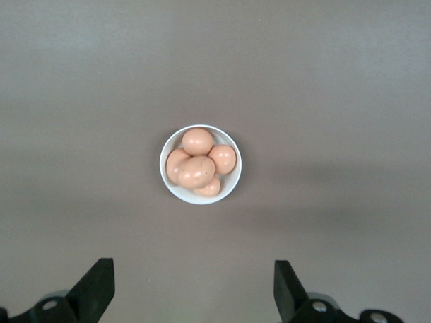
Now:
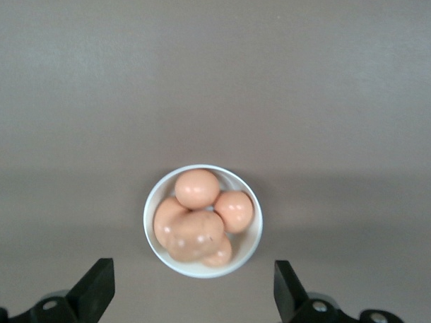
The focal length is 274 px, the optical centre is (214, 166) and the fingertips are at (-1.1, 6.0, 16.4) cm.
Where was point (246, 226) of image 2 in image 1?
[231, 170]
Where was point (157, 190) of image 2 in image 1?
[169, 142]
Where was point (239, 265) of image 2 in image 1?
[224, 196]
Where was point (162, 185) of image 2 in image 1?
[173, 139]
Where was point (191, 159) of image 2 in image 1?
[194, 122]
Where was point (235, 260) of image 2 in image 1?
[222, 193]
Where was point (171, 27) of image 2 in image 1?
[181, 23]
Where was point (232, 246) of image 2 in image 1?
[221, 183]
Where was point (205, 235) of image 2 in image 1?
[202, 171]
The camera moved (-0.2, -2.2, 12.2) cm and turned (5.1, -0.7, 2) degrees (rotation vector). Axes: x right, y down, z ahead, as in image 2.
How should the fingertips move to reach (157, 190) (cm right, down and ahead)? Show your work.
In image 1: (169, 142)
Lens distortion: small
With the camera's turn undone = (169, 142) rotated by (-5.1, 0.7, -2) degrees = (172, 168)
Disparity in y = 168 - 190 = -22 px
Pixels from centre = 168 - 166 = 2 px
Depth = (focal length * move down - pixels from centre * move ahead) / disparity = (274 * (-2.2) - 2 * 12.2) / (-22) = (-602.8 - 24.4) / (-22) = -627.2 / (-22) = 28.5 cm
Right of the camera = (x - centre x) * depth / focal length = (157 - 214) * 28.5 / 274 = -5.9 cm
Down from the camera = (y - centre y) * depth / focal length = (190 - 166) * 28.5 / 274 = 2.5 cm
From the fingertips = (right, down, depth) - fingertips = (-5.9, 2.5, 28.5) - (-1.1, 6.0, 16.4) = (-4.8, -3.5, 12.1) cm
Between the fingers? no
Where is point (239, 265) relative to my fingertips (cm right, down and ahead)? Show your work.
In image 1: (224, 196)
Lens distortion: small
With the camera's turn undone = (224, 196) rotated by (-5.1, 0.7, -2) degrees = (229, 221)
Disparity in y = 221 - 265 = -44 px
Pixels from centre = 221 - 166 = 55 px
Depth = (focal length * move down - pixels from centre * move ahead) / disparity = (274 * (-2.2) - 55 * 12.2) / (-44) = (-602.8 - 671) / (-44) = -1273.8 / (-44) = 28.9 cm
Right of the camera = (x - centre x) * depth / focal length = (239 - 214) * 28.9 / 274 = 2.6 cm
Down from the camera = (y - centre y) * depth / focal length = (265 - 166) * 28.9 / 274 = 10.4 cm
From the fingertips = (right, down, depth) - fingertips = (2.6, 10.4, 28.9) - (-1.1, 6.0, 16.4) = (3.7, 4.4, 12.5) cm
Between the fingers? no
